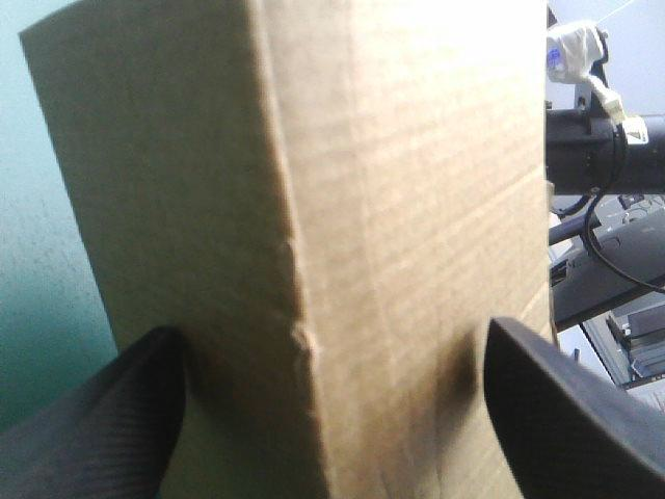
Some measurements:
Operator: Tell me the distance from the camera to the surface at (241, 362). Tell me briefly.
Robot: The surface at (241, 362) sits about 10.1 cm away.
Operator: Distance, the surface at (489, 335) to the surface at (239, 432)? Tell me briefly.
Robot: Approximately 5.9 cm.
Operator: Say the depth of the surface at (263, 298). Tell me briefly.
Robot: 9.0 cm.
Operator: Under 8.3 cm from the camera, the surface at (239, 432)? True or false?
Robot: False.
